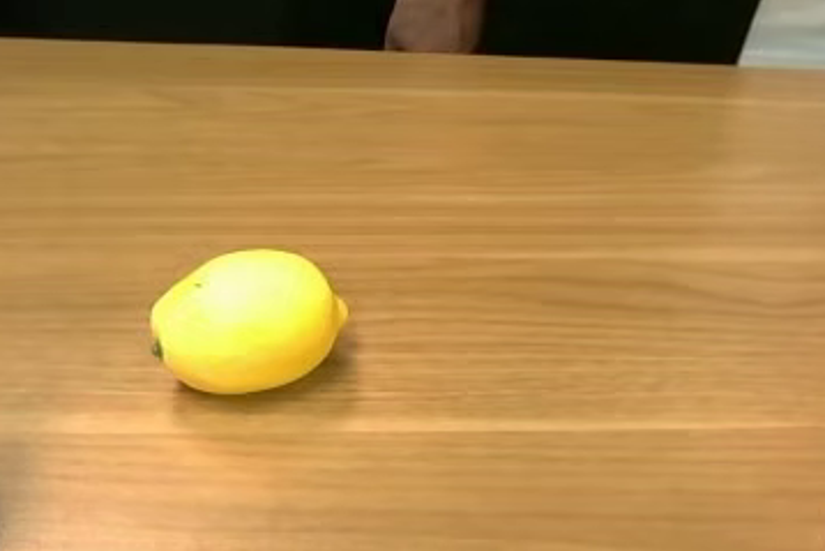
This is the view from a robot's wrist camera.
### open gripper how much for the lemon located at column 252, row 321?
6.0cm.

